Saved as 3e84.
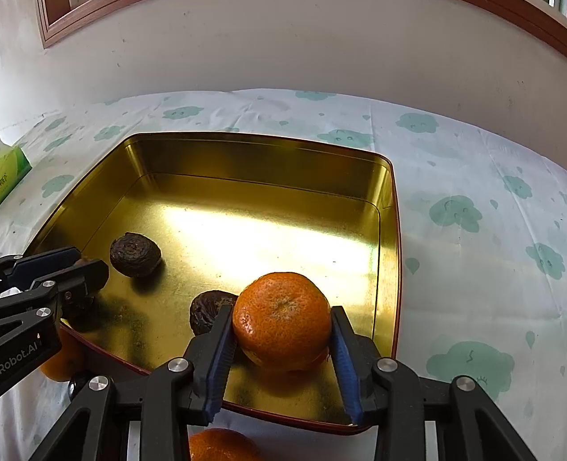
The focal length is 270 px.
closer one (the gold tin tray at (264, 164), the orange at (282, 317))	orange
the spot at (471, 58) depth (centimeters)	35
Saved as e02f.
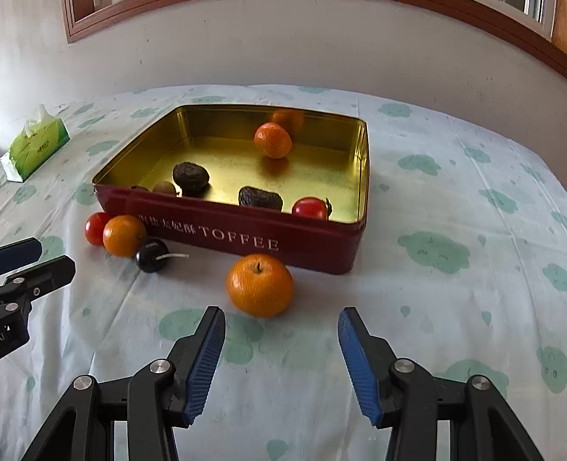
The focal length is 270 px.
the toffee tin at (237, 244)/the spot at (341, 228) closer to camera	spot at (341, 228)
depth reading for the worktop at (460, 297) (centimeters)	18
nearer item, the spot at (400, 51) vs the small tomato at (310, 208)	small tomato at (310, 208)
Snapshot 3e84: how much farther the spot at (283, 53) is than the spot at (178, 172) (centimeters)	20
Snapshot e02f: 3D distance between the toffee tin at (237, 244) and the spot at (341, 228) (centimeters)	8
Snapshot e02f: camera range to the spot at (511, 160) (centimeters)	36
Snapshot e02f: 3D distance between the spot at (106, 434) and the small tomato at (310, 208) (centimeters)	19
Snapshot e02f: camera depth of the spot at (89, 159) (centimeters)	33
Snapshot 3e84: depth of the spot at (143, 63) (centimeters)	51
